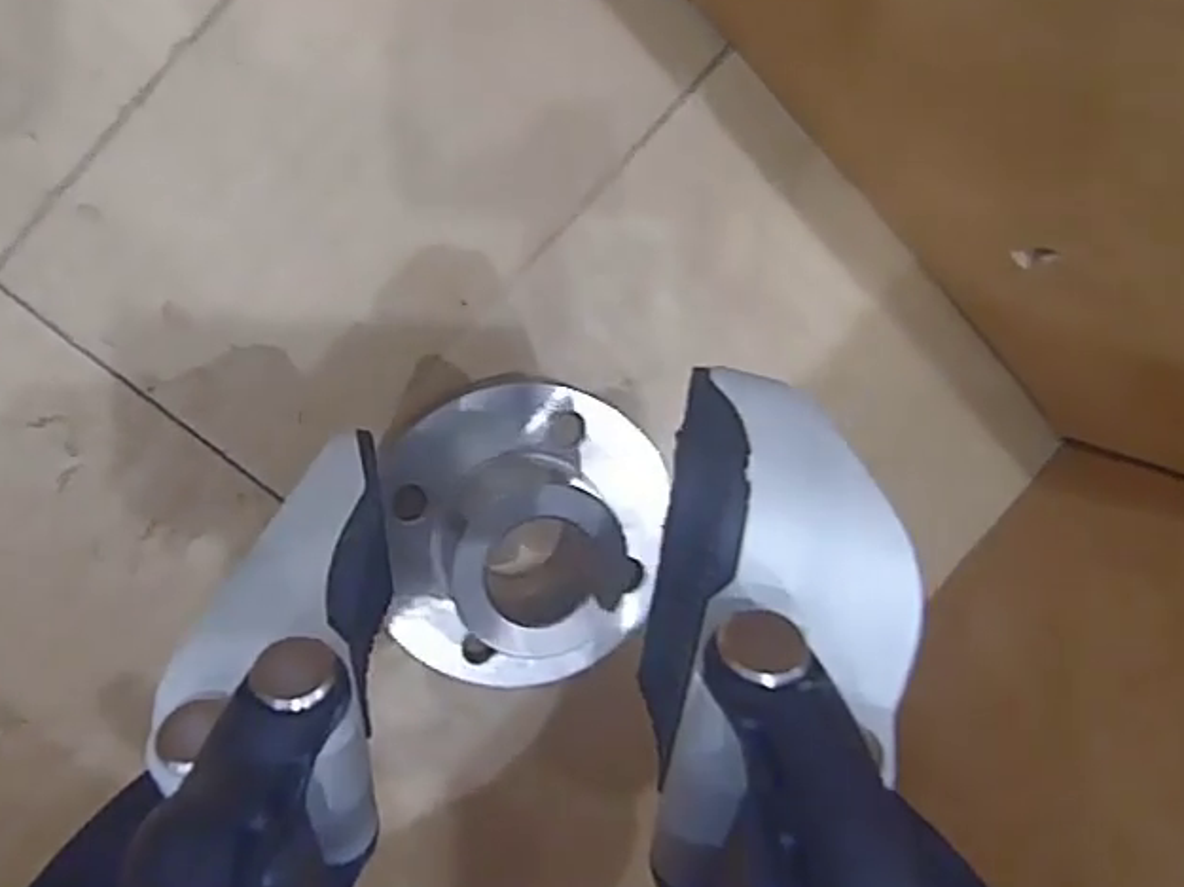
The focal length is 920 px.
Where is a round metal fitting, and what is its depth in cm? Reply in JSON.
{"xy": [527, 497], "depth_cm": 15.3}
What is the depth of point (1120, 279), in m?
0.13
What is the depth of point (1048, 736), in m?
0.15
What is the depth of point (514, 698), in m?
0.17
